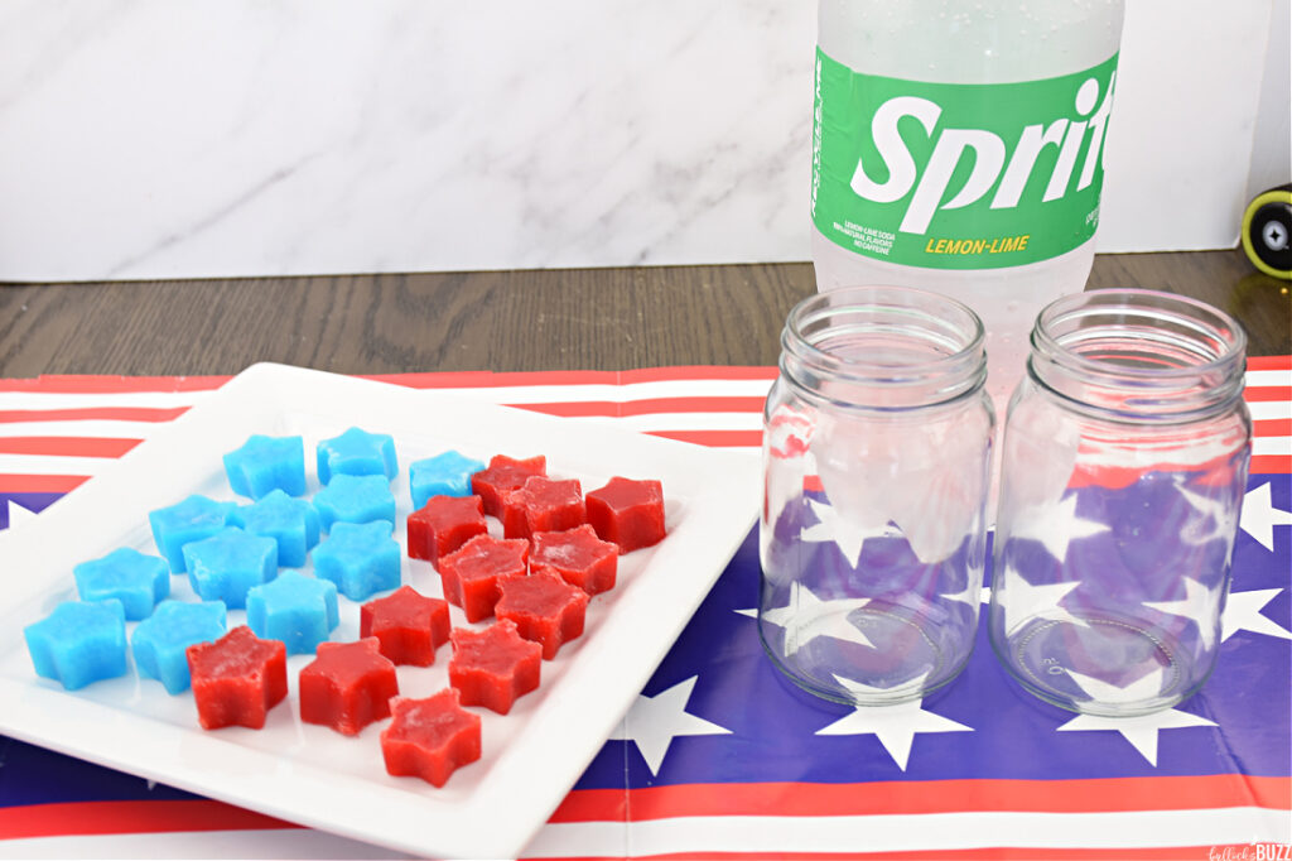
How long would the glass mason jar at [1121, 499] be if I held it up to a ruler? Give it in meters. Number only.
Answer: 0.146
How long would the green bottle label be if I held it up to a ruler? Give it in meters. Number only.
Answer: 0.101
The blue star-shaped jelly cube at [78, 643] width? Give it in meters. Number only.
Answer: 0.033
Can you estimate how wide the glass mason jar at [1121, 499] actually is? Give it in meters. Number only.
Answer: 0.081
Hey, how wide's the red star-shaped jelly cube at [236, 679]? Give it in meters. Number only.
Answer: 0.031
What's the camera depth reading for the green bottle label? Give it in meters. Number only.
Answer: 0.684
